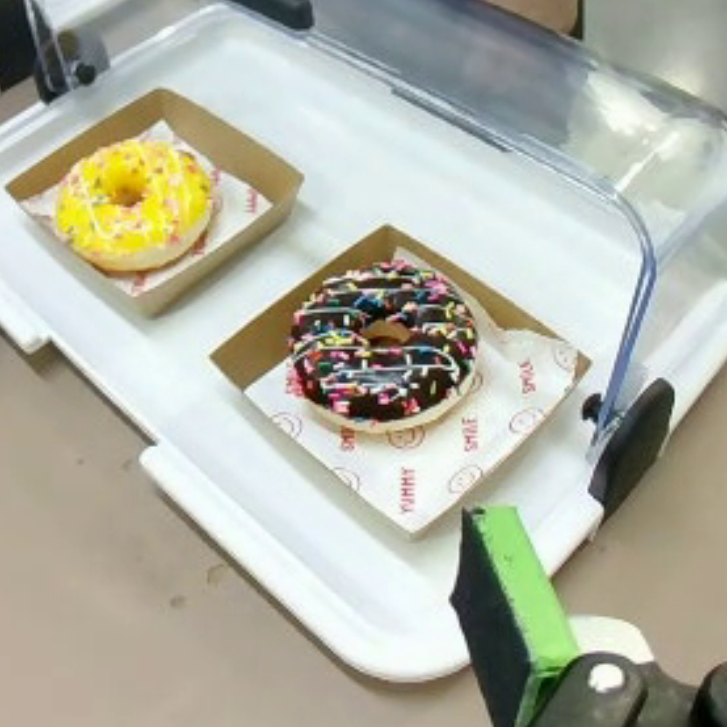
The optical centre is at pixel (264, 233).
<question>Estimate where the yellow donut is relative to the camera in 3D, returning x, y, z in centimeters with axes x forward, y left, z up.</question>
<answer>(56.5, 7.5, 2.0)</answer>
